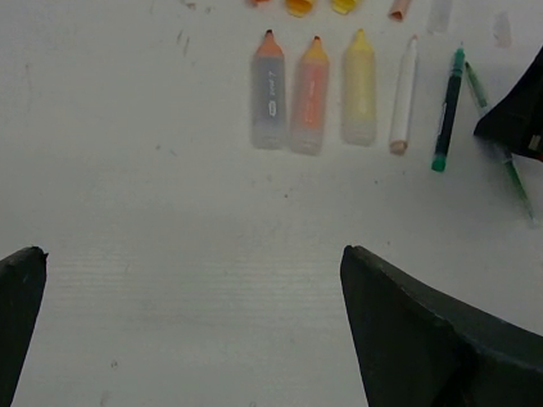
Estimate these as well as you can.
What's the depth of the spot at pixel (259, 303) in this frame? Give it in meters. Leave out the unit.

0.348

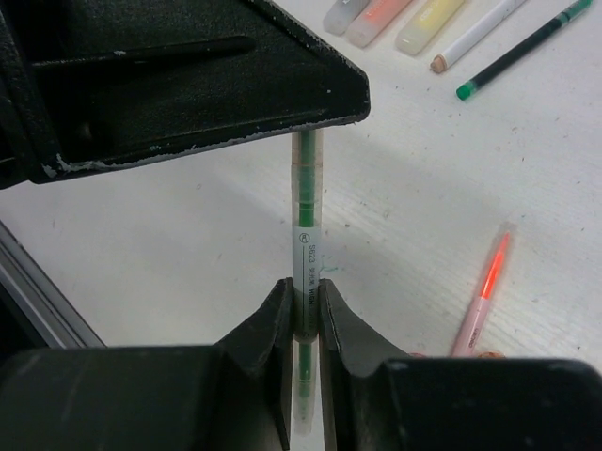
What's the depth of the spot at pixel (57, 238) in this frame? Give it in meters. Leave out the unit.

0.343

